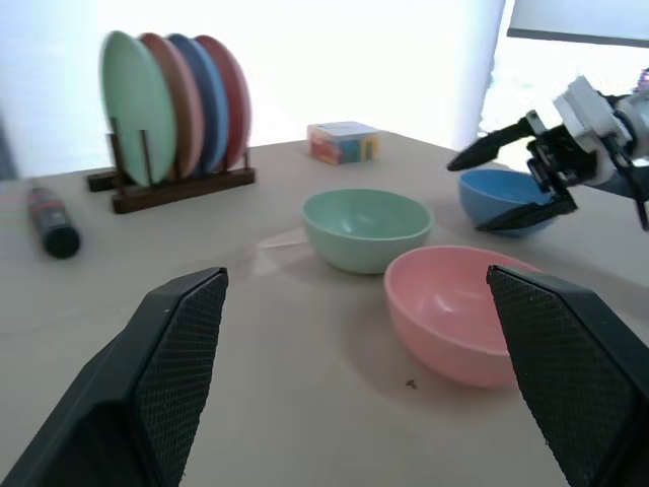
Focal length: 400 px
Prompt: Camera distance of point column 227, row 162?
Response: approximately 0.607 metres

Prompt: Camera distance of point column 514, row 297?
Response: approximately 0.091 metres

Prompt: Camera distance of point column 173, row 157?
Response: approximately 0.543 metres

Prompt: Camera distance of point column 177, row 83?
Response: approximately 0.502 metres

Prompt: Camera distance of point column 171, row 435?
Response: approximately 0.068 metres

Prompt: Camera distance of point column 494, row 257?
Response: approximately 0.331 metres

Prompt: What's the z-distance of point column 325, row 347 from the camera?
Response: approximately 0.300 metres

